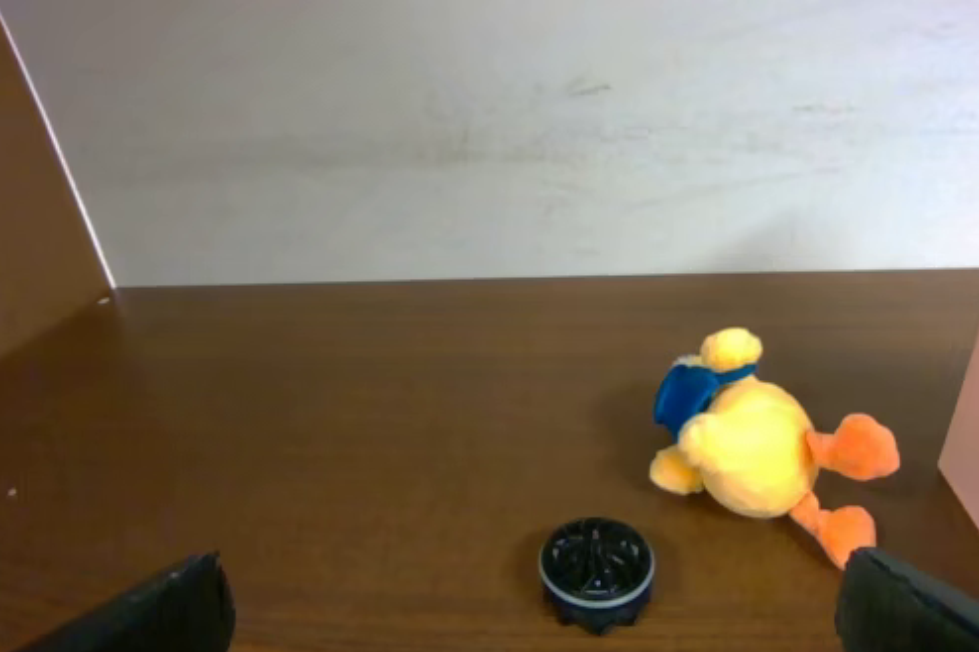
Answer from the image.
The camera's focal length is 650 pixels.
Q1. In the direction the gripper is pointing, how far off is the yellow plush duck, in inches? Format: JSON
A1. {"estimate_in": 7.2}

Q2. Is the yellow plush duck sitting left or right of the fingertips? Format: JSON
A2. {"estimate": "right"}

